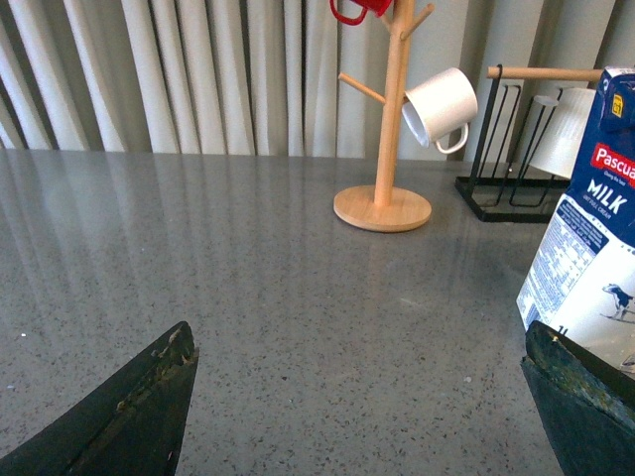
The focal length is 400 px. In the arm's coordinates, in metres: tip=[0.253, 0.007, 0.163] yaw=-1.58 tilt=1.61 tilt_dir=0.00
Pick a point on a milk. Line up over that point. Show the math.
Milk: at (594, 228)
Going straight down, the gripper lands: below the picture
Offset right in the picture ≈ 0.175 m
Offset up in the picture ≈ 0.154 m
Picture right, in the arm's axes = (cos(yaw), sin(yaw)) = (cos(-1.58), sin(-1.58)) = (-0.009, -1.000)
Picture up, in the arm's axes = (-sin(yaw), cos(yaw)) = (1.000, -0.009)
Move = offset right * picture right + offset up * picture up = 0.175 * (-0.009, -1.000) + 0.154 * (1.000, -0.009) = (0.152, -0.176) m
New position = tip + move = (0.253, 0.007) + (0.152, -0.176) = (0.405, -0.169) m
Distance to move = sqrt(0.152^2 + (-0.176)^2) = 0.233 m
Lined up before the move (within 0.02 m)? 0.233 >= 0.02, so no
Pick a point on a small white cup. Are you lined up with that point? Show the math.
Small white cup: at (442, 108)
Going straight down, the gripper lands: below the picture
Offset right in the picture ≈ 0.127 m
Offset up in the picture ≈ 0.370 m
Picture right, in the arm's axes = (cos(yaw), sin(yaw)) = (cos(-1.58), sin(-1.58)) = (-0.009, -1.000)
Picture up, in the arm's axes = (-sin(yaw), cos(yaw)) = (1.000, -0.009)
Move = offset right * picture right + offset up * picture up = 0.127 * (-0.009, -1.000) + 0.370 * (1.000, -0.009) = (0.369, -0.130) m
New position = tip + move = (0.253, 0.007) + (0.369, -0.130) = (0.622, -0.123) m
Distance to move = sqrt(0.369^2 + (-0.130)^2) = 0.391 m
Lined up (within 0.02 m)? 0.391 >= 0.02, so no
